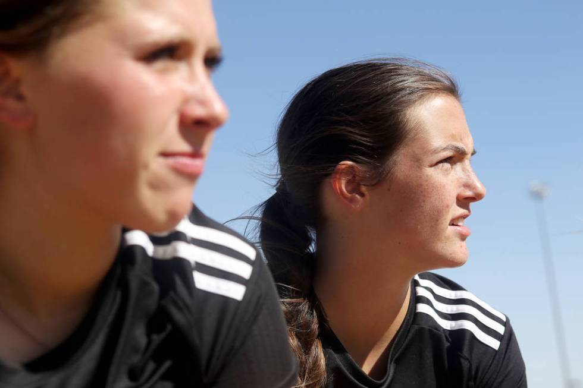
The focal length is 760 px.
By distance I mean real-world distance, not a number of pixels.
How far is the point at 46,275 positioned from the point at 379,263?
2160 mm

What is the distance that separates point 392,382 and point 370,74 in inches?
65.4

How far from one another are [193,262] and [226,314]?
188mm

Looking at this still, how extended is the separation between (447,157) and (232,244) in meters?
1.92

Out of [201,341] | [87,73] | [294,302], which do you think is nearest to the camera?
[87,73]

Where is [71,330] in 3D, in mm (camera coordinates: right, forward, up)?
(-616, 2135, -381)

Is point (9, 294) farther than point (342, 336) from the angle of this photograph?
No

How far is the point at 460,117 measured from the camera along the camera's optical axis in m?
4.15

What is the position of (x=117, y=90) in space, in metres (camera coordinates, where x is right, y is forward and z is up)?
(-0.42, 1.84, 0.25)

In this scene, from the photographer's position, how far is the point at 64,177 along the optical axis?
193 centimetres

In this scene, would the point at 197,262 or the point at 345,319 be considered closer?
the point at 197,262

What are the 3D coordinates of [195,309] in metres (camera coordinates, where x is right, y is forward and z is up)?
(-0.28, 2.20, -0.33)

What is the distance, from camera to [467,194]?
3.94 m

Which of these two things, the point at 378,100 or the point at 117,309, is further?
the point at 378,100

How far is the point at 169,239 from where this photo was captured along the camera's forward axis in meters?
2.32

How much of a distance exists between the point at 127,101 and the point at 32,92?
0.89ft

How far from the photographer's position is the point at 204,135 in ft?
6.48

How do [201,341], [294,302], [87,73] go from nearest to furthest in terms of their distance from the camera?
[87,73] → [201,341] → [294,302]

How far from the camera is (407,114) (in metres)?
4.09

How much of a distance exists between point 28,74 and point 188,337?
2.74ft

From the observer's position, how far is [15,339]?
6.77 ft

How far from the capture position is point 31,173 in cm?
201

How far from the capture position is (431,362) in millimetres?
3852
